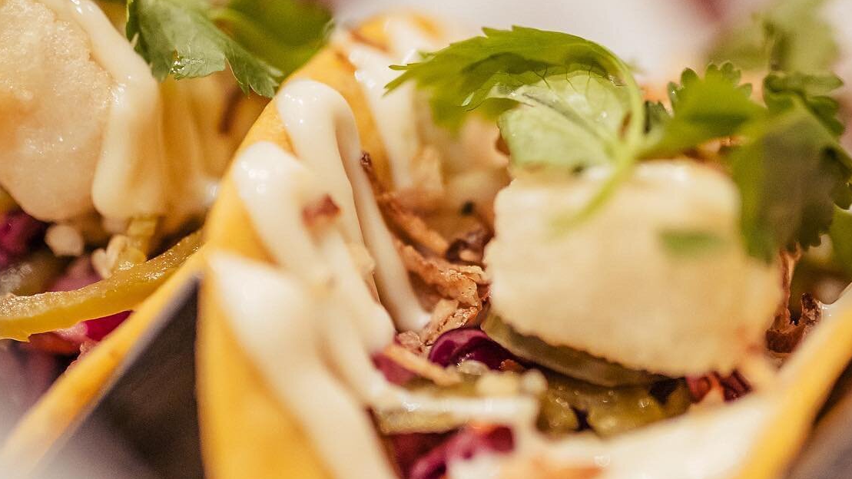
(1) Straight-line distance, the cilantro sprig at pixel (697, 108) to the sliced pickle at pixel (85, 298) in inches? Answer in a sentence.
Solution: They're about 2.7 inches apart.
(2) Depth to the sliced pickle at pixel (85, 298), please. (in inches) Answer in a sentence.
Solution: The depth is 7.0 inches.
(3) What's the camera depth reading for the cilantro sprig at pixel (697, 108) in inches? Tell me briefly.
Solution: Depth: 6.3 inches.
